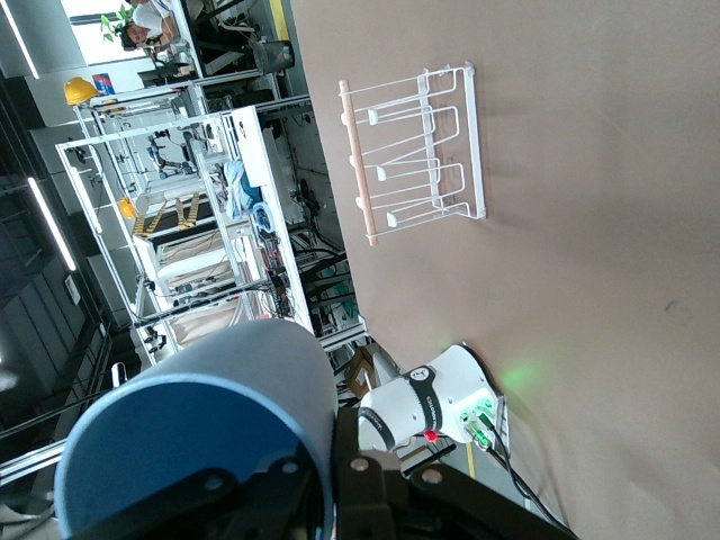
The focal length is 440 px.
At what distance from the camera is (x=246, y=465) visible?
191 mm

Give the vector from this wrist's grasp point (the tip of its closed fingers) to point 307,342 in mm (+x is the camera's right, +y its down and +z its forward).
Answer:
(-12, -31, 15)

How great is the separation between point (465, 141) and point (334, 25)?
1.756 ft

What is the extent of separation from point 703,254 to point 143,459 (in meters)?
0.491

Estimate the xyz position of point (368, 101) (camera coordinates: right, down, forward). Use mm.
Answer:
(13, -385, 983)

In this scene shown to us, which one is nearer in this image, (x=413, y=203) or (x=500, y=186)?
(x=500, y=186)

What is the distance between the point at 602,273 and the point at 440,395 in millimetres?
428

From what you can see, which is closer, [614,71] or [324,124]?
[614,71]

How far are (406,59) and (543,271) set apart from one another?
0.452 metres

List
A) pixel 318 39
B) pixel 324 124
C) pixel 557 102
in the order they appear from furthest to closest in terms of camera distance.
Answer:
pixel 324 124 > pixel 318 39 > pixel 557 102

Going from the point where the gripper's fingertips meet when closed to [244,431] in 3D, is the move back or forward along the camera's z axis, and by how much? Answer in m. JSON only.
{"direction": "forward", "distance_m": 0.033}

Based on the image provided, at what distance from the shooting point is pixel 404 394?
33.33 inches

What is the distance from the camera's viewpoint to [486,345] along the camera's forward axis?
84.6 cm

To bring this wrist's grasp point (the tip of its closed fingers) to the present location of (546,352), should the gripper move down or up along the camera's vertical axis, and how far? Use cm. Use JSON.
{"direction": "down", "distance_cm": 6.8}

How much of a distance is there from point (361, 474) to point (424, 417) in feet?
2.522

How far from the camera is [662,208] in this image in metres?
0.438

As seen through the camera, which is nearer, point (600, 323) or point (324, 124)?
point (600, 323)

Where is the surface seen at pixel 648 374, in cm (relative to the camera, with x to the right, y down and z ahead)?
(34.3, 12.3, 51.8)

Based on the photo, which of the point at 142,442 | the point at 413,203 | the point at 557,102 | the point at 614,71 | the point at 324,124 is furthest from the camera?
the point at 324,124

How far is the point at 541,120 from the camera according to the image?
545 millimetres

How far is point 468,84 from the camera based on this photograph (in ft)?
2.110

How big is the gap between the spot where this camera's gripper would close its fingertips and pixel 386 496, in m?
0.061

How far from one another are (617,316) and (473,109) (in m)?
0.357

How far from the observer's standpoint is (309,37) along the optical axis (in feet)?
3.878

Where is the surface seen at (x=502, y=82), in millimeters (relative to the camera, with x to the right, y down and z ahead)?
(189, -256, 586)

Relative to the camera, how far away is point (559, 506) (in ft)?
2.576

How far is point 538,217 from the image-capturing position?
0.606 meters
